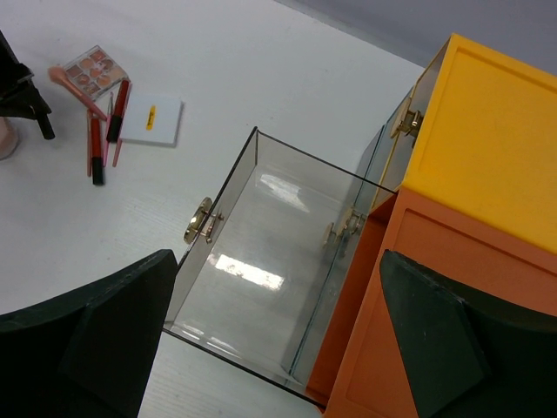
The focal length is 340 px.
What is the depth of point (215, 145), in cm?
49.9
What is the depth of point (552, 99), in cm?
29.1
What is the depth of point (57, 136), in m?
0.477
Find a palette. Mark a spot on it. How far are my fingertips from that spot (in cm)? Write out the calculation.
Where the fingertips would meet: pixel (275, 255), depth ≈ 14.9 cm
Palette: pixel (93, 71), depth ≈ 50.8 cm
Forward = object depth - fingertip depth = 50.8 - 14.9 = 35.9 cm
Right of the fingertips ≈ -27.2 cm
Down from the fingertips ≈ -22.4 cm
Straight-line distance = sqrt(forward^2 + right^2 + down^2) = sqrt(35.9^2 + (-27.2)^2 + (-22.4)^2) = 50.3 cm
